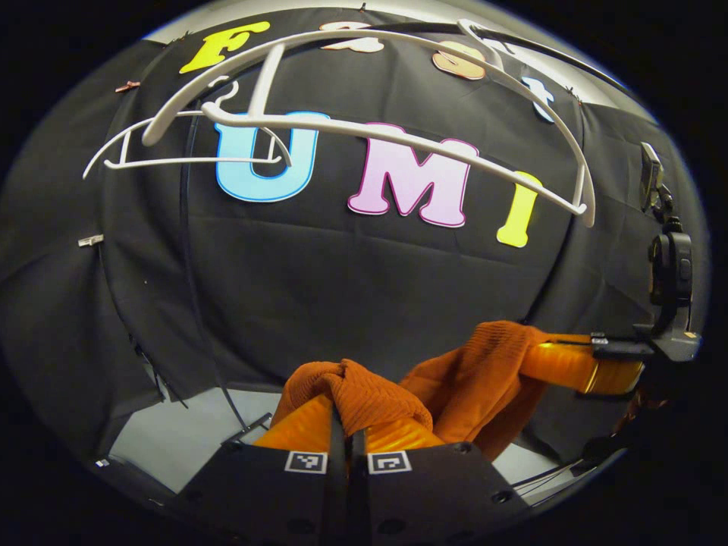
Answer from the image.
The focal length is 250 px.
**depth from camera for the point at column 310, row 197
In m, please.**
0.598 metres

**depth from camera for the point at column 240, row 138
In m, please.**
0.514 metres

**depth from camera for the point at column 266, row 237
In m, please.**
0.629 metres

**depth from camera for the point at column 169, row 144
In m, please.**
0.468 metres

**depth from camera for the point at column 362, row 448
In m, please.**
0.072 metres

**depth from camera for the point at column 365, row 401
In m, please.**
0.105 metres

